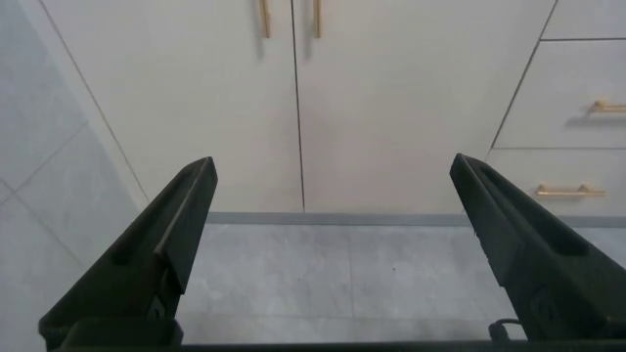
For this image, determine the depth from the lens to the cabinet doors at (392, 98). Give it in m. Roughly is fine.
0.61 m
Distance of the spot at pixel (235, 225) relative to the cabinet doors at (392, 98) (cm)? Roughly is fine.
59 cm
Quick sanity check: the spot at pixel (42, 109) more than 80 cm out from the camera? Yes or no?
No
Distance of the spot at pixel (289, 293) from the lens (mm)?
793 mm
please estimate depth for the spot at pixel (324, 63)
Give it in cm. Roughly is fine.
57 cm
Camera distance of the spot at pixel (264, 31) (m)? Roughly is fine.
0.52 m
